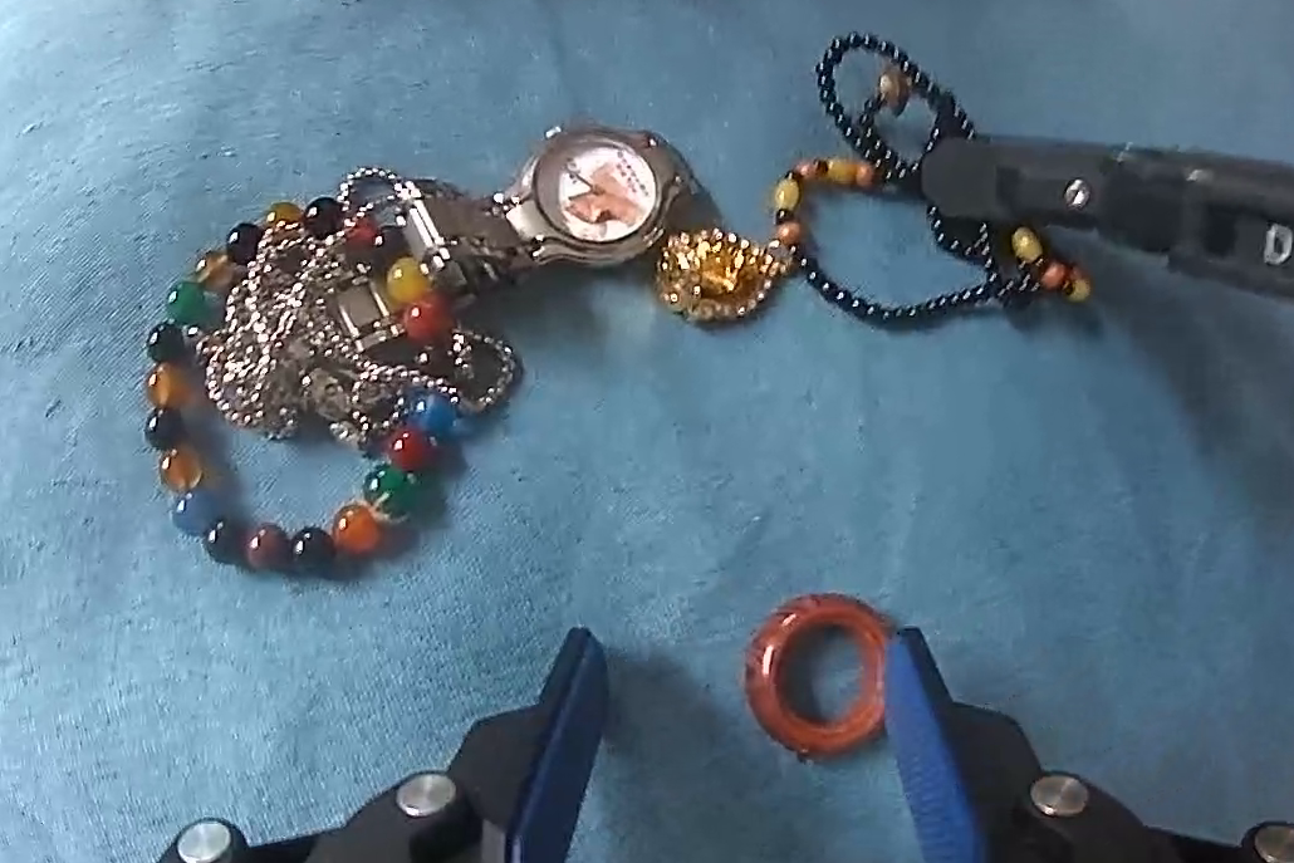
### Before I do anything, I need to know how wide the gold pendant is. [mm]
23

### distance camera the gold pendant
[mm]
147

